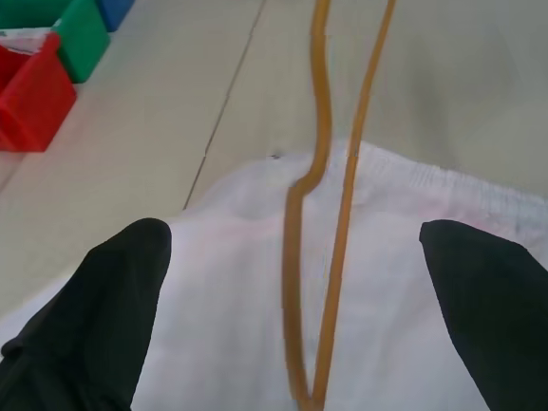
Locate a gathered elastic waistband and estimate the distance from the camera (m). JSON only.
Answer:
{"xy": [456, 188], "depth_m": 0.303}

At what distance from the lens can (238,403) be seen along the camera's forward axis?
0.231 m

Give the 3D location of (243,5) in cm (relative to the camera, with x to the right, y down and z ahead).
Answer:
(-4.4, -29.4, 54.1)

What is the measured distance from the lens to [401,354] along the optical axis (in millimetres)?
239

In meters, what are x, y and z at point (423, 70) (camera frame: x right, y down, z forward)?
(0.166, -0.150, 0.416)

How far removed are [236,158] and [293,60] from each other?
0.546 ft

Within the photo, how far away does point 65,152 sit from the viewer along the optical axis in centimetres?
40.2

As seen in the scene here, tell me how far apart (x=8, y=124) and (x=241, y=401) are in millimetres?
342

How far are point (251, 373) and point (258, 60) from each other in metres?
0.362

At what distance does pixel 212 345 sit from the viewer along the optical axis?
0.254 meters

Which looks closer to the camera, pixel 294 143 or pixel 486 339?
pixel 486 339

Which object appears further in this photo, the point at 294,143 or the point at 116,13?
the point at 116,13

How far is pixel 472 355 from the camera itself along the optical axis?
0.262ft

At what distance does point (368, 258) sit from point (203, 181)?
0.558ft

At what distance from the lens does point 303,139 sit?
374 millimetres

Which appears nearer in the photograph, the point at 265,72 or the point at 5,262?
the point at 5,262

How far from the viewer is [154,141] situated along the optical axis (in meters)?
0.395

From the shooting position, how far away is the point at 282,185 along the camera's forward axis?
290 millimetres
